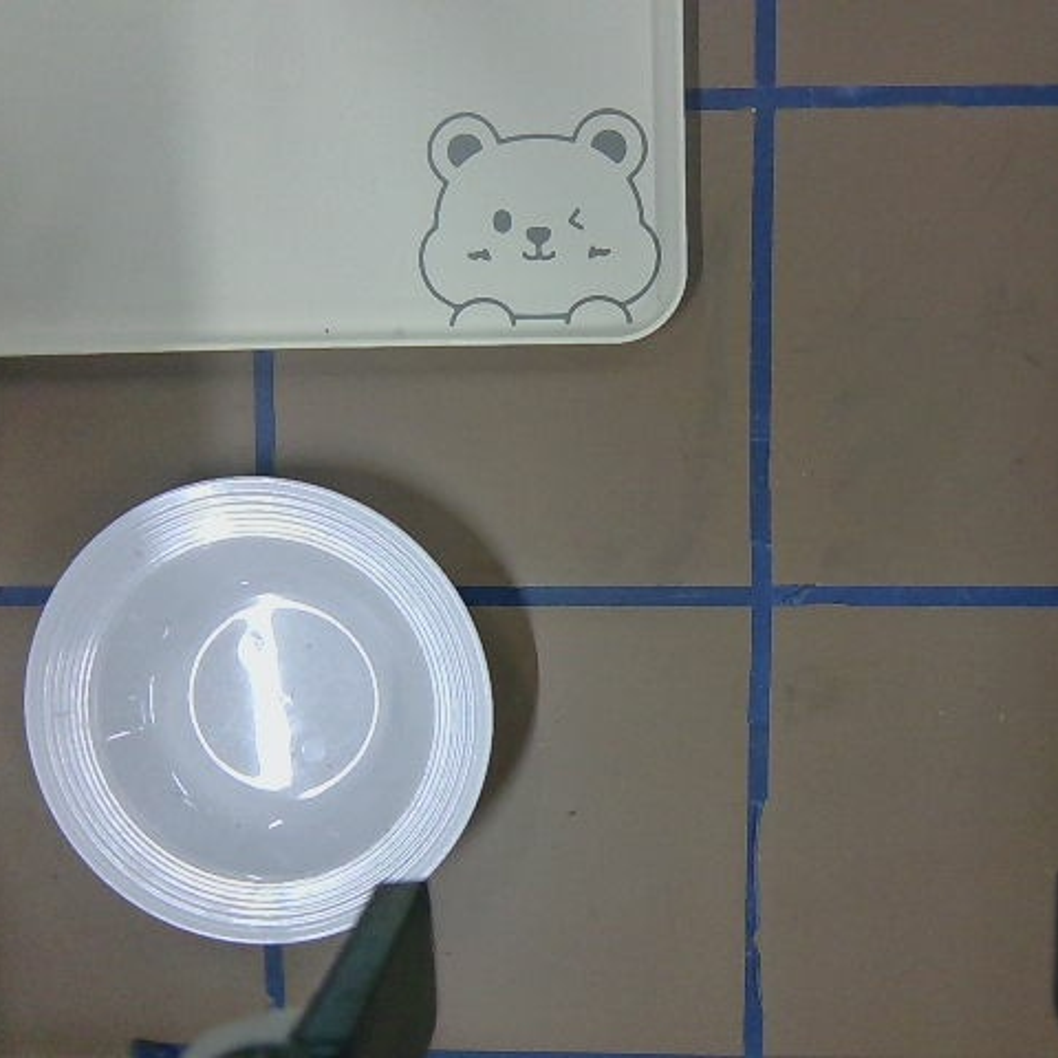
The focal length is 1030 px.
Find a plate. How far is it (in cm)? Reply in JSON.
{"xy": [256, 682], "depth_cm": 50.7}
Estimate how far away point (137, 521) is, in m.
0.476
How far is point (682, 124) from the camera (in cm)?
48.4
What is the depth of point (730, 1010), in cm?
51.7
